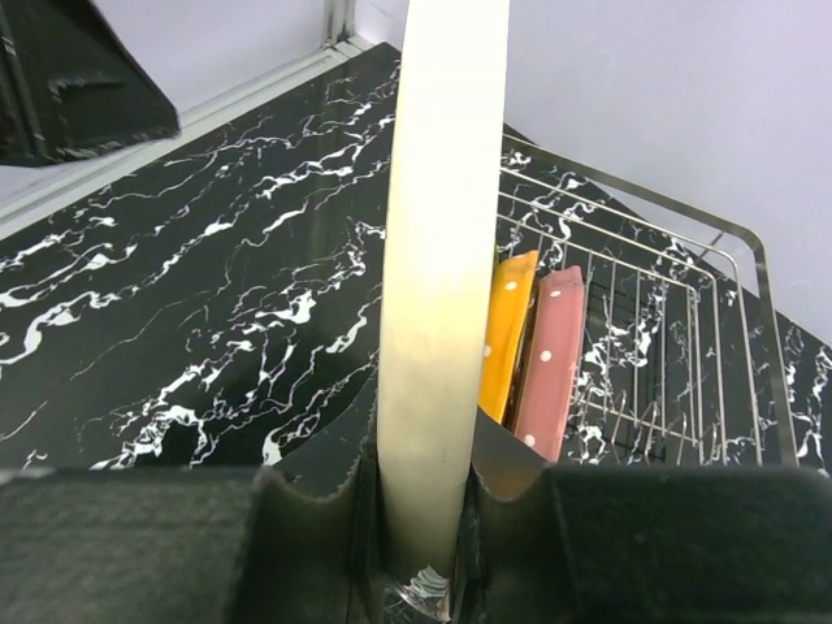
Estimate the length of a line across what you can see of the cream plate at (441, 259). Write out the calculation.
Actual span: about 1.6 cm
Edge pixels: (383, 282), (489, 290)
Apparent span = sqrt((489 - 383)^2 + (290 - 282)^2) = 106 px
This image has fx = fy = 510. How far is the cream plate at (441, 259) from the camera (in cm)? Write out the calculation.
Distance = focal length * actual span / apparent span = 510 * 1.6 / 106 = 7.7 cm
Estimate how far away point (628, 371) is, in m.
0.533
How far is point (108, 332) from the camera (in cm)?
43.3
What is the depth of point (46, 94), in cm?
16.1
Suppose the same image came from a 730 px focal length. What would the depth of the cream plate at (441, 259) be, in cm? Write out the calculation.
Distance = focal length * actual span / apparent span = 730 * 1.6 / 106 = 11.0 cm
